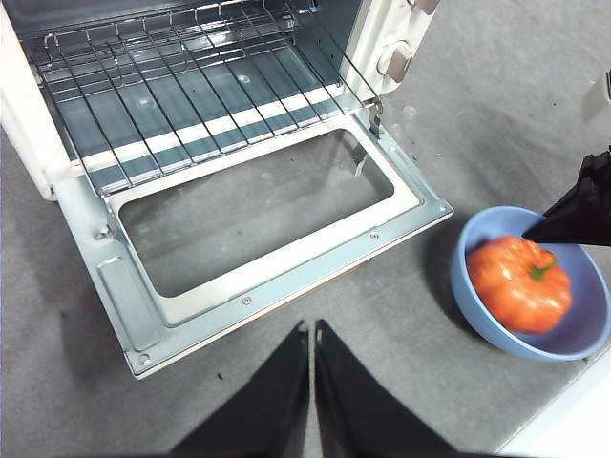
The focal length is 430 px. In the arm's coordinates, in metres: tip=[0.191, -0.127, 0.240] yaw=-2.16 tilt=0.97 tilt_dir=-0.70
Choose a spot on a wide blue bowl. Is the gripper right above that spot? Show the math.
Wide blue bowl: at (476, 239)
Where the gripper would land: (263, 452)
Offset right in the image ~ 0.188 m
Offset up in the image ~ 0.180 m
Image right, in the arm's axes = (cos(yaw), sin(yaw)) = (cos(-2.16), sin(-2.16)) = (-0.556, -0.831)
Image up, in the arm's axes = (-sin(yaw), cos(yaw)) = (0.831, -0.556)
Move = offset right * image right + offset up * image up = 0.188 * (-0.556, -0.831) + 0.180 * (0.831, -0.556) = (0.045, -0.256) m
Target = tip + move = (0.191, -0.127) + (0.045, -0.256) = (0.236, -0.383) m
Distance to move = sqrt(0.045**2 + (-0.256)**2) = 0.260 m
Lined up (within 0.02 m)? 0.260 >= 0.02, so no
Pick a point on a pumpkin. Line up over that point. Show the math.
Pumpkin: at (516, 281)
Where the gripper would land: (263, 452)
Offset right in the image ~ 0.197 m
Offset up in the image ~ 0.124 m
Image right, in the arm's axes = (cos(yaw), sin(yaw)) = (cos(-2.16), sin(-2.16)) = (-0.556, -0.831)
Image up, in the arm's axes = (-sin(yaw), cos(yaw)) = (0.831, -0.556)
Move = offset right * image right + offset up * image up = 0.197 * (-0.556, -0.831) + 0.124 * (0.831, -0.556) = (-0.006, -0.233) m
Target = tip + move = (0.191, -0.127) + (-0.006, -0.233) = (0.185, -0.360) m
Distance to move = sqrt((-0.006)**2 + (-0.233)**2) = 0.233 m
Lined up to begin with (within 0.02 m)? 0.233 >= 0.02, so no
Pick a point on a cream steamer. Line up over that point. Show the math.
Cream steamer: at (391, 39)
Where the gripper would land: (263, 452)
Offset right in the image ~ 0.092 m
Offset up in the image ~ 0.334 m
Image right, in the arm's axes = (cos(yaw), sin(yaw)) = (cos(-2.16), sin(-2.16)) = (-0.556, -0.831)
Image up, in the arm's axes = (-sin(yaw), cos(yaw)) = (0.831, -0.556)
Move = offset right * image right + offset up * image up = 0.092 * (-0.556, -0.831) + 0.334 * (0.831, -0.556) = (0.226, -0.262) m
Target = tip + move = (0.191, -0.127) + (0.226, -0.262) = (0.417, -0.389) m
Distance to move = sqrt(0.226**2 + (-0.262)**2) = 0.346 m
Lined up to begin with (within 0.02 m)? 0.346 >= 0.02, so no
